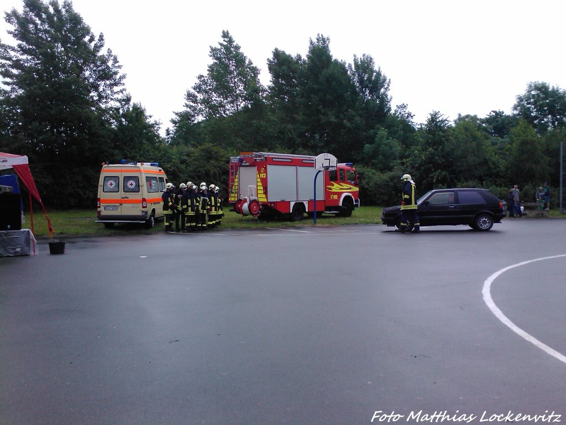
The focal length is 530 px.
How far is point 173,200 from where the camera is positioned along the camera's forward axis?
19969 mm

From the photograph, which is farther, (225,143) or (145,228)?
(225,143)

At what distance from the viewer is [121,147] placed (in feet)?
115

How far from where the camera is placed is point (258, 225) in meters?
22.2

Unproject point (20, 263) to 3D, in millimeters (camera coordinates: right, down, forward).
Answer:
(-5928, 1143, 11953)

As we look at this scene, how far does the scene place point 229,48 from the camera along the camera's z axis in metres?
58.7

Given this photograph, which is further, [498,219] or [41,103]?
[41,103]

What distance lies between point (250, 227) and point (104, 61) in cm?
2143

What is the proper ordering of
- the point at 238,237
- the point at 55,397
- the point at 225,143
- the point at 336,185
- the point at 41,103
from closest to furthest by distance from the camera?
1. the point at 55,397
2. the point at 238,237
3. the point at 336,185
4. the point at 41,103
5. the point at 225,143

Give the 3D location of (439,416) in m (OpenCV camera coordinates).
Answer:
(1.14, 1.48, 3.84)

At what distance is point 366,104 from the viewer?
5622 cm

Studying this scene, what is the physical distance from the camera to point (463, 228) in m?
20.1

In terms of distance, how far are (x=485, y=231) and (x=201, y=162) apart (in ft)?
69.3

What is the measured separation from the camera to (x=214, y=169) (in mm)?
35344

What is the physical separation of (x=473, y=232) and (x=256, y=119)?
4081cm

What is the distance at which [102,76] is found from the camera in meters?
36.5

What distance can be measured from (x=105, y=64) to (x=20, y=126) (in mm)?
7764

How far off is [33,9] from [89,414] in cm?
3634

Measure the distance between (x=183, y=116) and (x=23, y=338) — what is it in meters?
56.8

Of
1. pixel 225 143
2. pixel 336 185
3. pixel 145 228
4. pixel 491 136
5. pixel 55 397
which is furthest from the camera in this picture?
pixel 491 136

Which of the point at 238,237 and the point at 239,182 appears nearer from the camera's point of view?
the point at 238,237

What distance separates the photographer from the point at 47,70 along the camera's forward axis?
32.5 metres

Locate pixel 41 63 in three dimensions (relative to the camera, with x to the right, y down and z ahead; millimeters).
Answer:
(-15003, -9242, 32812)
